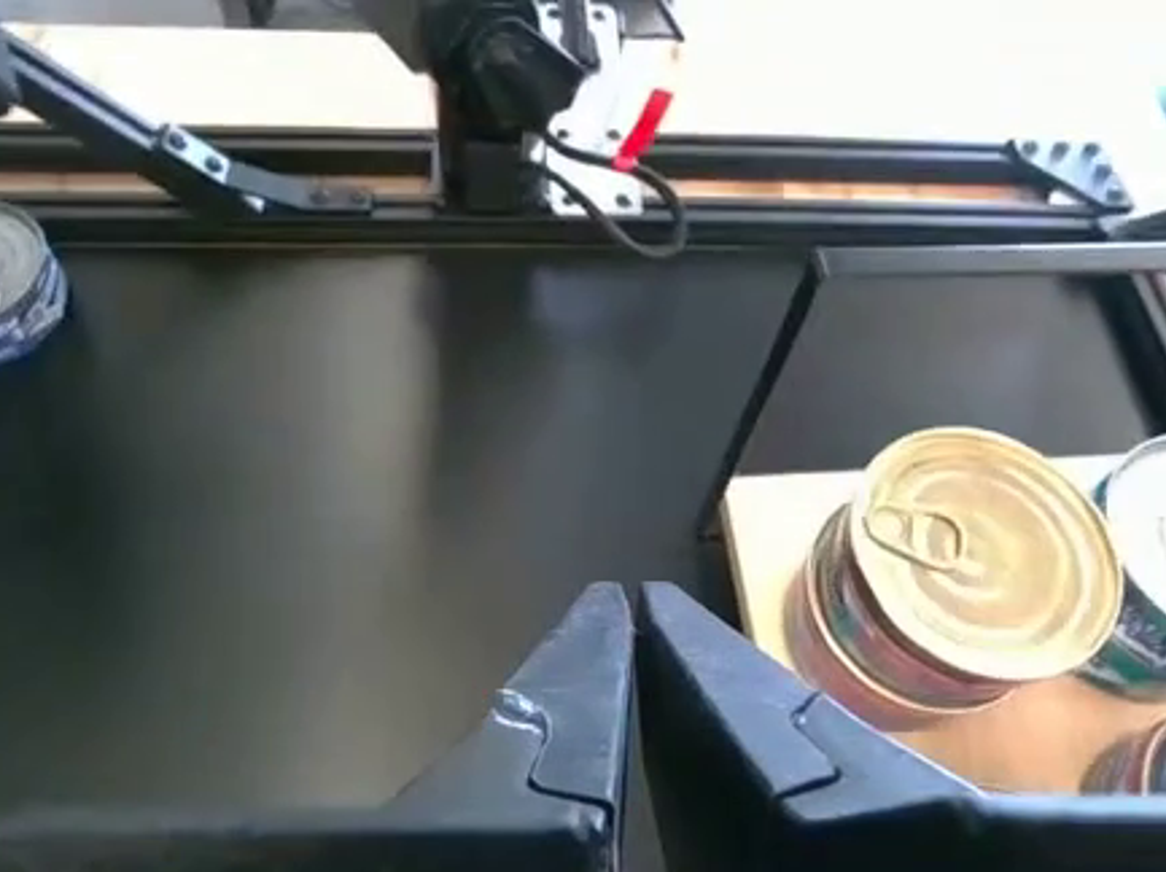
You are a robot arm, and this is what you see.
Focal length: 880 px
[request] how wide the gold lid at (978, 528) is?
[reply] About 86 mm.
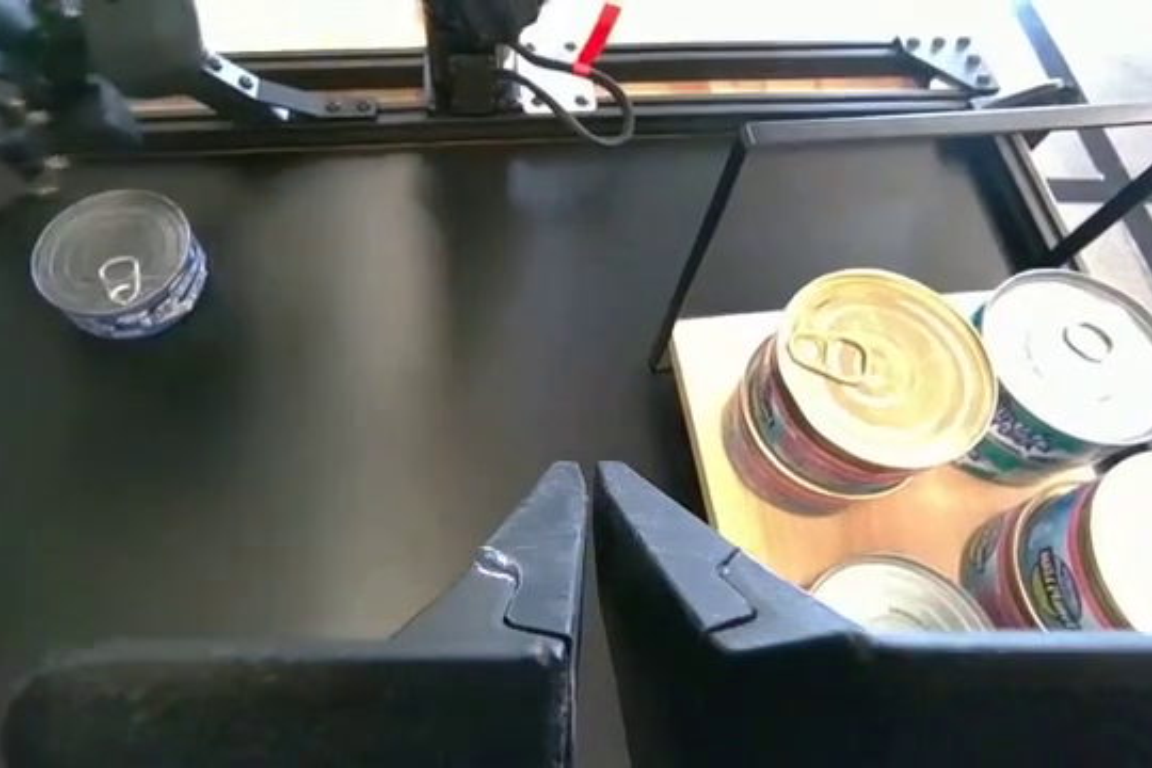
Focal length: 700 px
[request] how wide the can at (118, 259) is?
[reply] About 82 mm.
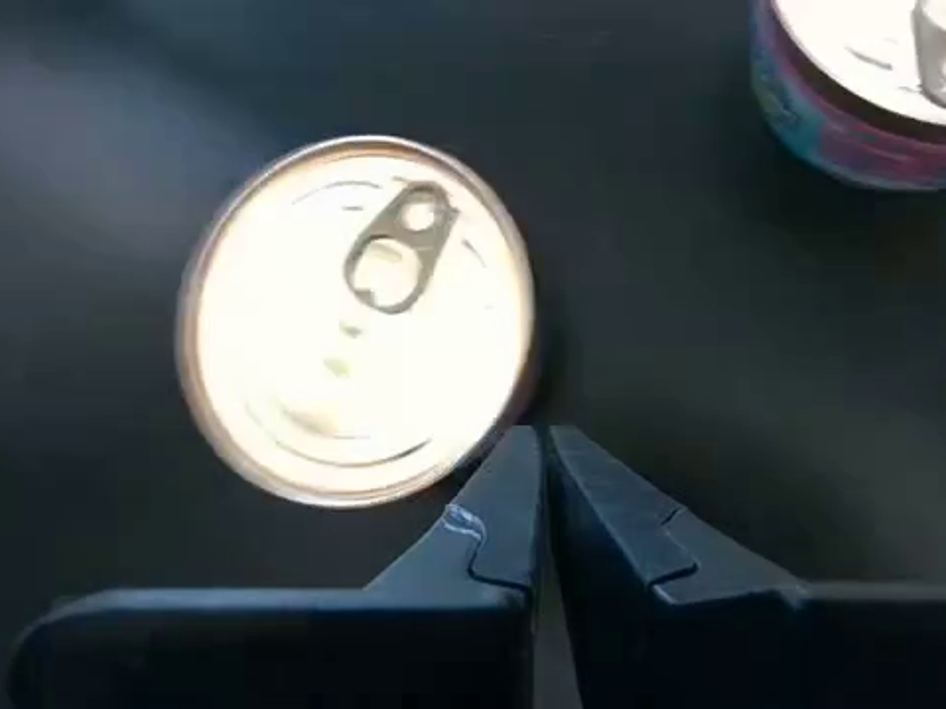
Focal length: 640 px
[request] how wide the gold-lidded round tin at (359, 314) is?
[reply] About 81 mm.
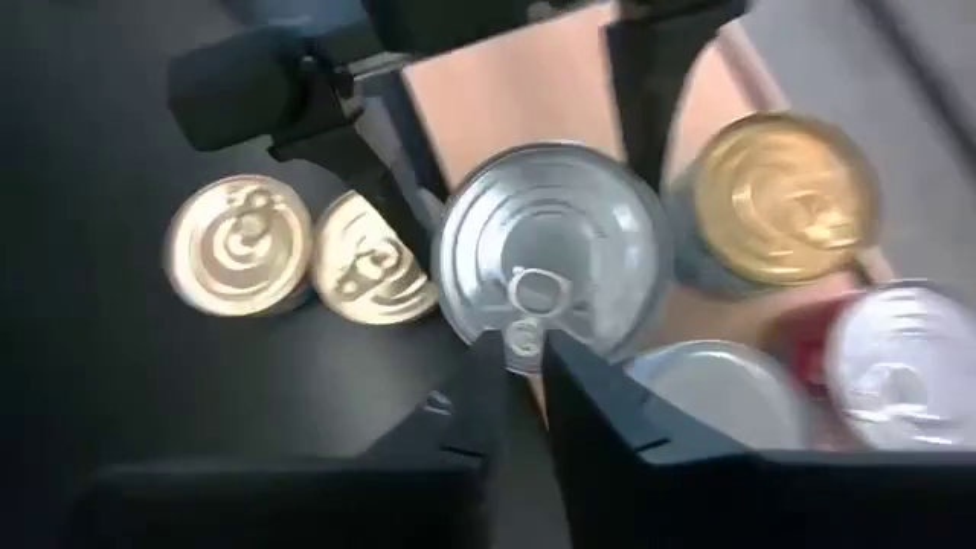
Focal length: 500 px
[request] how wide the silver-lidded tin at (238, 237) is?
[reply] About 85 mm.
